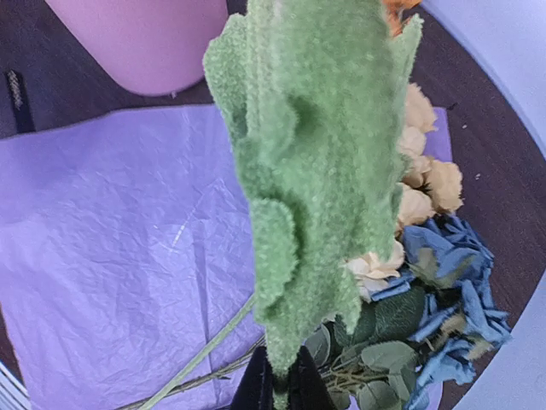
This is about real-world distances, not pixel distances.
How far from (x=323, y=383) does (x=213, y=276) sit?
19.2 centimetres

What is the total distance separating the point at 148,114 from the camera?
235 millimetres

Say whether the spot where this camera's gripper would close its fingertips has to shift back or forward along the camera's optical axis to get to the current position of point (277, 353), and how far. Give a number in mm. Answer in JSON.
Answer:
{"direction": "back", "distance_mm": 21}

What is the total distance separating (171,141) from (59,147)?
12.0 centimetres

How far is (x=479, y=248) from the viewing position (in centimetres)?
18.0

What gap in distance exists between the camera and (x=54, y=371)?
0.730 feet

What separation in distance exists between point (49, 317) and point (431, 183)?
0.40 metres

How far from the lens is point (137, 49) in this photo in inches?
6.05

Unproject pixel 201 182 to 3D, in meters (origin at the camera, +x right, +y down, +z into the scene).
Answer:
(-0.065, -0.018, 0.243)

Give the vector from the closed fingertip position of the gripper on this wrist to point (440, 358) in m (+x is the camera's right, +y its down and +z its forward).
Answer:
(0.114, 0.055, 0.070)

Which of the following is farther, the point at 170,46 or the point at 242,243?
the point at 242,243

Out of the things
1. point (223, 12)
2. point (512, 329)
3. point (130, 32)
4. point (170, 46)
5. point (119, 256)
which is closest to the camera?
point (130, 32)

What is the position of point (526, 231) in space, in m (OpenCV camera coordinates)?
(0.342, 0.038, 0.293)

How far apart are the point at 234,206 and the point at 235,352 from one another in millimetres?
139

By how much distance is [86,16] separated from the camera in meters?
0.11

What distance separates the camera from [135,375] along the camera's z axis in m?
0.23

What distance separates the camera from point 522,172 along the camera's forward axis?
29.1cm

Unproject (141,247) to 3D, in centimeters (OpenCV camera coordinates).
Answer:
(-12.1, 3.9, 23.7)

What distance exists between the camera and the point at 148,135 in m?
0.23

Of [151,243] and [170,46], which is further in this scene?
[151,243]

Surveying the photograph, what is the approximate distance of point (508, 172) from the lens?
287 millimetres

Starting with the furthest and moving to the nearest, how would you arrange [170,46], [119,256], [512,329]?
[512,329], [119,256], [170,46]

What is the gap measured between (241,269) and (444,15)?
390 millimetres

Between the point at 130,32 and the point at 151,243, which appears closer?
the point at 130,32

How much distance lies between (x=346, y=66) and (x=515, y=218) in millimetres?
383

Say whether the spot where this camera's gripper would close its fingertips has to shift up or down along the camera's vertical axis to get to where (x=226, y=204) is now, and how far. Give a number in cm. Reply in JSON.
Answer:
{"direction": "up", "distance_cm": 5.3}

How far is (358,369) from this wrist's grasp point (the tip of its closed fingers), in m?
0.15
